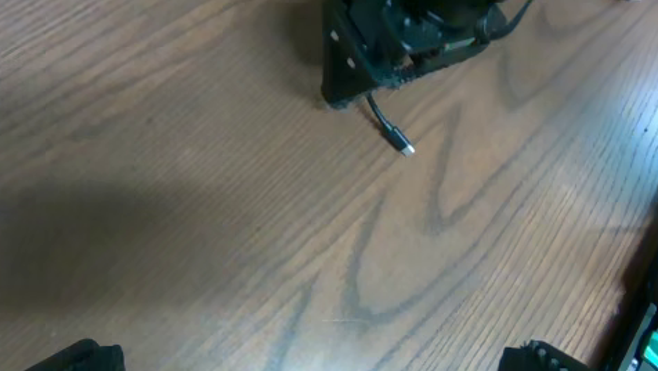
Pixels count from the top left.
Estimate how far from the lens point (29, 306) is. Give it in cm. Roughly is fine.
27cm
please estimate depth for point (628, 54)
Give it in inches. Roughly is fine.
18in
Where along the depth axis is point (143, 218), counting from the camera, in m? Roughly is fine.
0.30m
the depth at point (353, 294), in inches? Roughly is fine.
12in
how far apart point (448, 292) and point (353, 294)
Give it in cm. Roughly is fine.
7cm
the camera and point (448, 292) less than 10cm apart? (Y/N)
N
